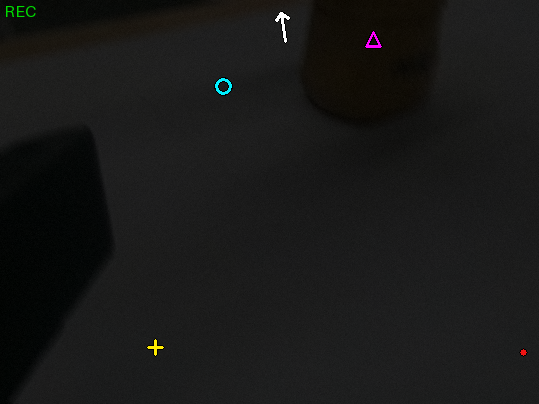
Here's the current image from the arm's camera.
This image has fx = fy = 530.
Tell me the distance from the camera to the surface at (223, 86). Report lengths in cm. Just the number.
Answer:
33.9
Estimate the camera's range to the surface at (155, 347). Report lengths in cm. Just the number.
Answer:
18.3
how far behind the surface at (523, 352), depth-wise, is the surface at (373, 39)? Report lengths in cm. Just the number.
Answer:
9.6
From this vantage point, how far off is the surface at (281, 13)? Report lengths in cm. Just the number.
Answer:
45.1
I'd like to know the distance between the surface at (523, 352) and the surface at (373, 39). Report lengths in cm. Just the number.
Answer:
17.1
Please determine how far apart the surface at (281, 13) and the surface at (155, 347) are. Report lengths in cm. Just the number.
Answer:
34.5
